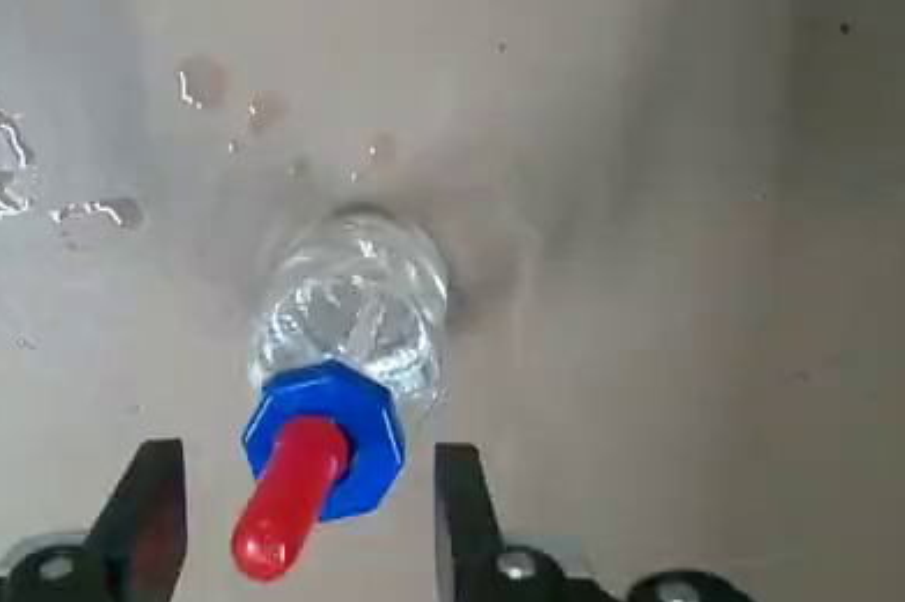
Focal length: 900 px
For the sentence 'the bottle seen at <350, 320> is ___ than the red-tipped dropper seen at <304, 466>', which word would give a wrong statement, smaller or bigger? smaller
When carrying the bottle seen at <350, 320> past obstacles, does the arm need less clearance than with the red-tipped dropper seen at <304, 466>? no
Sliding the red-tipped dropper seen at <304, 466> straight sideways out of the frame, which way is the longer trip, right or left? right
